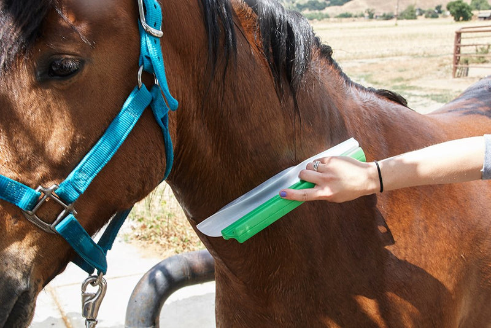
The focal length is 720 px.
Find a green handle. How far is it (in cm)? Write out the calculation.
Pixel: (272, 210)
Opposite edges: (225, 238), (363, 151)
Apparent size = √((363 − 225)² + (238 − 151)²) = 163 px
True size ≈ 25.7 cm
Distance from the camera = focal length × true size / apparent size = 720 × 25.7 / 163 = 113.5 cm
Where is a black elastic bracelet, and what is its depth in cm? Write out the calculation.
Pixel: (379, 176)
Opposite edges: (375, 160), (382, 191)
Apparent size = √((382 − 375)² + (191 − 160)²) = 32 px
True size ≈ 5.0 cm
Distance from the camera = focal length × true size / apparent size = 720 × 5.0 / 32 = 112.5 cm
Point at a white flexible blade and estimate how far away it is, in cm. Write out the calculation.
Pixel: (265, 191)
Opposite edges: (201, 231), (353, 139)
Apparent size = √((353 − 201)² + (231 − 139)²) = 178 px
True size ≈ 28.9 cm
Distance from the camera = focal length × true size / apparent size = 720 × 28.9 / 178 = 116.9 cm
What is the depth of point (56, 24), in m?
1.002
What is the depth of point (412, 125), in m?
1.386
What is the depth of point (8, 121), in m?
0.986
